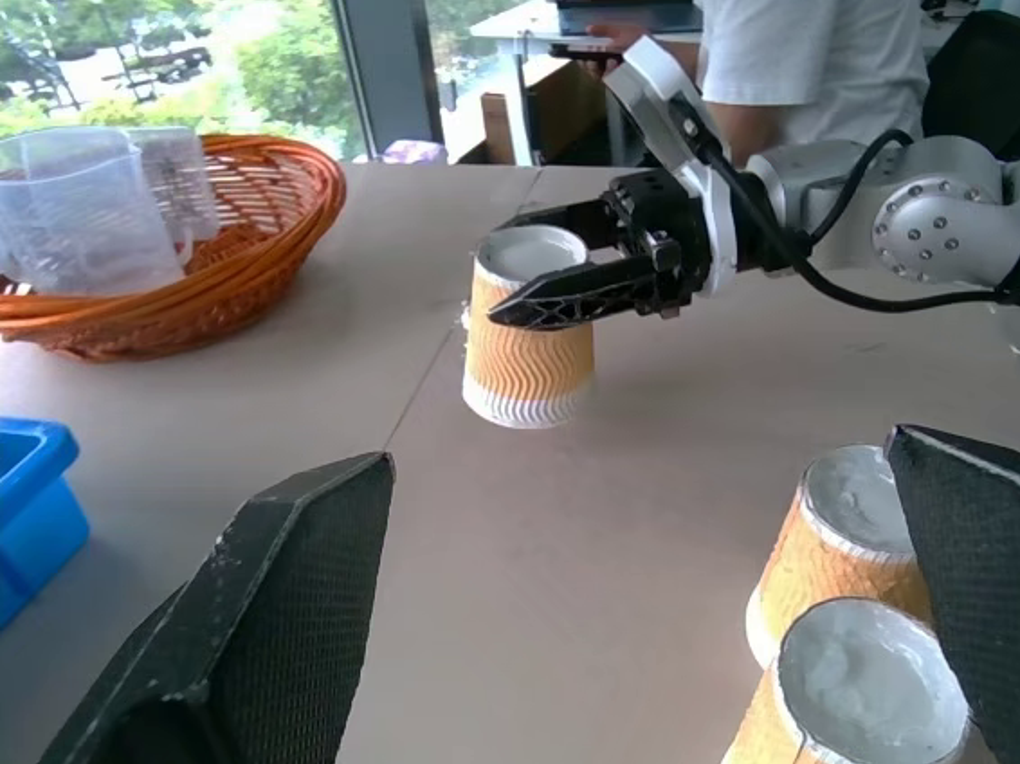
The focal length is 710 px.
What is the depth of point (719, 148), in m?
0.298
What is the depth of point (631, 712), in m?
0.271
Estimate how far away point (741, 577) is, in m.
0.316
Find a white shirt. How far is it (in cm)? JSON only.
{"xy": [835, 58], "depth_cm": 86.1}
